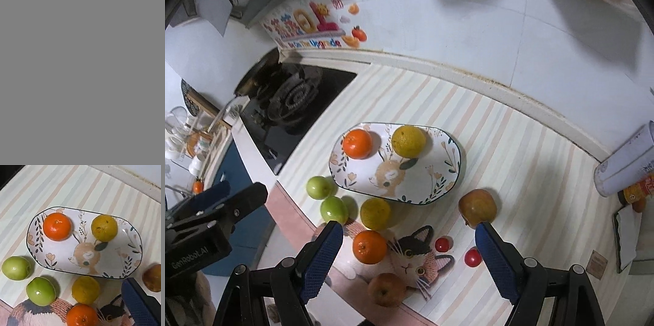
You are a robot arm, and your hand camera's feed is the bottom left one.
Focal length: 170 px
[request] I'm about to grab the yellow citrus at pixel (x=103, y=227). How wide is it?
A. 2.2 centimetres
B. 3.6 centimetres
C. 6.0 centimetres
[reply] C.
[request] What distance is the cat mat at pixel (x=111, y=321) from the camera at?
A. 32.1 centimetres
B. 60.8 centimetres
[reply] A.
[request] What's the depth of the plate at pixel (x=127, y=248) in this frame?
A. 18.4 centimetres
B. 38.7 centimetres
[reply] B.
